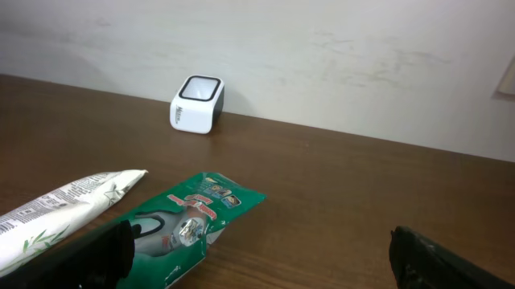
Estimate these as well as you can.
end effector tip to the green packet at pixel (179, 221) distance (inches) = 8.8
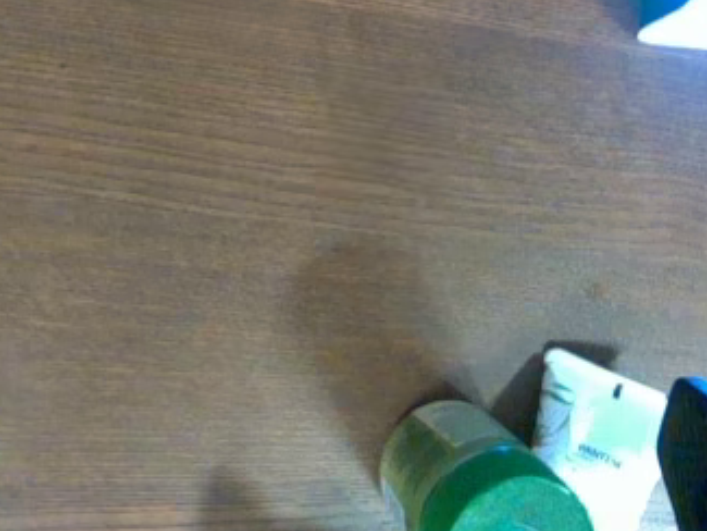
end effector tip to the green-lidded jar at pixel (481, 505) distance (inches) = 8.3
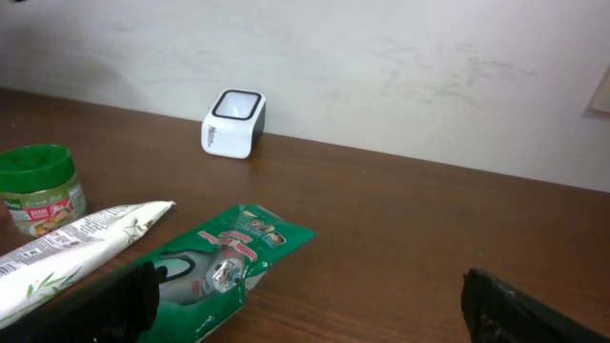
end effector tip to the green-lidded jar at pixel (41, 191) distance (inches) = 13.5
